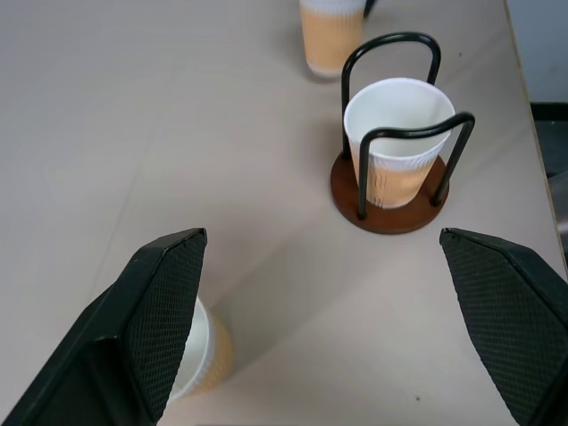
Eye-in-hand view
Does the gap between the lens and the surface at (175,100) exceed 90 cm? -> No
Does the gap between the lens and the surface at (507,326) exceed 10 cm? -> No
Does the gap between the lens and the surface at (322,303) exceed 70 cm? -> No
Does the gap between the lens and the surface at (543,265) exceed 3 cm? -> Yes
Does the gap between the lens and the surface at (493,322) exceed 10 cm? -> No
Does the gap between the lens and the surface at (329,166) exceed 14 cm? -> Yes
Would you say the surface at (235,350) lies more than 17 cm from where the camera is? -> Yes
